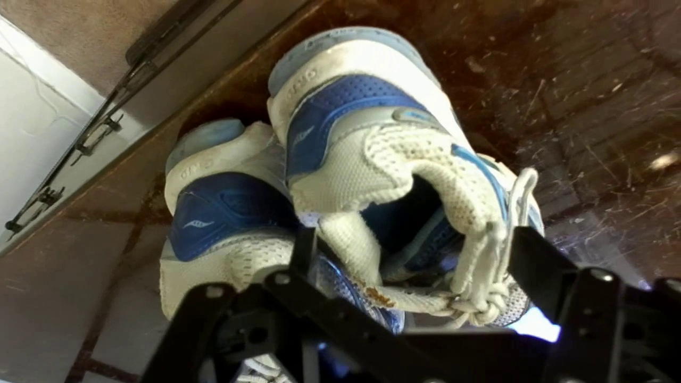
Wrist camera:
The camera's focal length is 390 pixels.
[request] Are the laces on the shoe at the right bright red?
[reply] No, they are white.
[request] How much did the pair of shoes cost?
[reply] The photo can't show what the shoes cost.
[request] Can you tell how far the point at (x=347, y=320) is from the camera? (in cm)
[reply] 9.1 centimeters
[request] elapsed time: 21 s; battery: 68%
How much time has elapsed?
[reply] 21 s
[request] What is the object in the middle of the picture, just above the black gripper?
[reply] It is a white and blue sneaker with white laces.
